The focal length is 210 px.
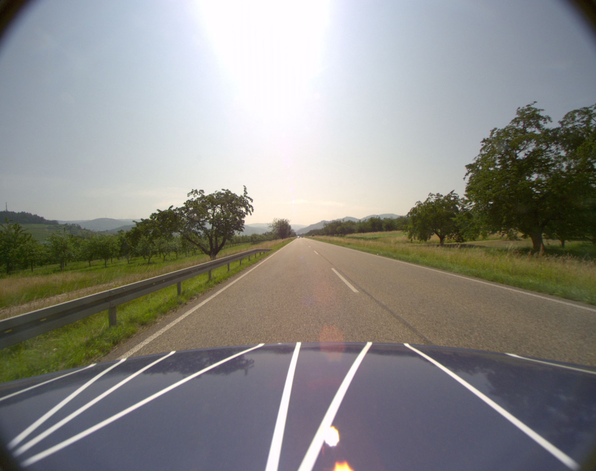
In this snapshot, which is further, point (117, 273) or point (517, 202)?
point (117, 273)

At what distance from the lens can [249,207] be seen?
21.0 m

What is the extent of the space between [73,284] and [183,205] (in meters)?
11.2

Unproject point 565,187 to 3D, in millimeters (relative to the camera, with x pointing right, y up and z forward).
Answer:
(17184, 3233, 13522)

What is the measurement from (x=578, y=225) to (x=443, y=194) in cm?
1441

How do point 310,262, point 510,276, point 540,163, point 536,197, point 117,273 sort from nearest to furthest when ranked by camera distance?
point 510,276, point 310,262, point 536,197, point 540,163, point 117,273

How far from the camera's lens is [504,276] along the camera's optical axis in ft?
26.2

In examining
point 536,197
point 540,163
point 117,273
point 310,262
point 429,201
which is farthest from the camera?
point 429,201

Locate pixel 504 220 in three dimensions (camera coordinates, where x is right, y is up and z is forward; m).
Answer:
(15.78, 1.34, 16.11)

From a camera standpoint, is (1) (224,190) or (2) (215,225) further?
(1) (224,190)

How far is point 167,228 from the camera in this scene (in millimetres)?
16868

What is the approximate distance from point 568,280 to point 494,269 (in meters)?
2.38

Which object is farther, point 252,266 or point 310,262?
point 310,262

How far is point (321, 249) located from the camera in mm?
24270

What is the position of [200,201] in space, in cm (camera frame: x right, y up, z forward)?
(-855, 315, 1805)

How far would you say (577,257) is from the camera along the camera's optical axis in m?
14.3

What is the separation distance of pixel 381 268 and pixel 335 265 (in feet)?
8.32

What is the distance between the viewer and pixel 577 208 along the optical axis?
14726 millimetres

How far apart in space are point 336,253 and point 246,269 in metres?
9.40

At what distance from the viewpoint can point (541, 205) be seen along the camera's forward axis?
50.7 ft

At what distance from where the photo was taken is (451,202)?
28225 mm

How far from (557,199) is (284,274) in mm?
19956

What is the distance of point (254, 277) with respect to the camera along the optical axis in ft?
28.7
